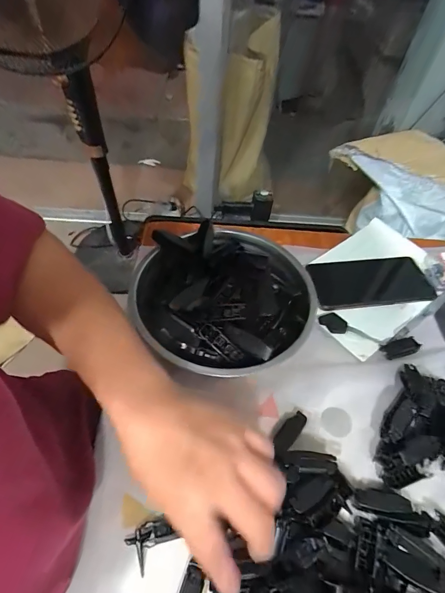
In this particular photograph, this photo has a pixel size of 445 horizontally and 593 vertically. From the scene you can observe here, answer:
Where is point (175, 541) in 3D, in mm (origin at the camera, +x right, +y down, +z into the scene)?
(-39, 206, 283)

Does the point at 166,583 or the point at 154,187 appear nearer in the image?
the point at 166,583

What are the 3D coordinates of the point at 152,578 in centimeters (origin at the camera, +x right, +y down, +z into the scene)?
(-5.6, 22.6, 26.9)

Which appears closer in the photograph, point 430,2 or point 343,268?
point 343,268

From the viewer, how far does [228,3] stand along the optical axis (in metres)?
1.07

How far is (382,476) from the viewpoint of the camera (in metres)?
0.32

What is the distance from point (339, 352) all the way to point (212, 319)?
6.52 inches

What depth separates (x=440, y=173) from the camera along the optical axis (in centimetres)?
96.2

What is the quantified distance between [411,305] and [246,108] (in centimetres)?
97.1

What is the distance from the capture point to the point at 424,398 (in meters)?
0.36

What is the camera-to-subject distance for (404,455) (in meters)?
0.31

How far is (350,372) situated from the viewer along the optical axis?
0.38m

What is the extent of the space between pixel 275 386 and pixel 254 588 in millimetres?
167

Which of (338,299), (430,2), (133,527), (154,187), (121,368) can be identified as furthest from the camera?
(154,187)

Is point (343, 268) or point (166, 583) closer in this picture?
point (166, 583)

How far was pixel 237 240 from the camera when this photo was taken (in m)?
0.43

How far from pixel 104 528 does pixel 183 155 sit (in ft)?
5.16

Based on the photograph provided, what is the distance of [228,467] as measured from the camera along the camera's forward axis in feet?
0.70

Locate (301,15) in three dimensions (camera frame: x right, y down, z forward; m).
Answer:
(0.361, -1.280, 1.532)

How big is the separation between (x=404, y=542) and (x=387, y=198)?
91.4 centimetres

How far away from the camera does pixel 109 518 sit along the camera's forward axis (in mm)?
285

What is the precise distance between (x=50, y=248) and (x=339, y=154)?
1.00 meters

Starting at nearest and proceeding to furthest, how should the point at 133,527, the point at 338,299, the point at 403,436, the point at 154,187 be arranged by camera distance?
the point at 133,527, the point at 403,436, the point at 338,299, the point at 154,187
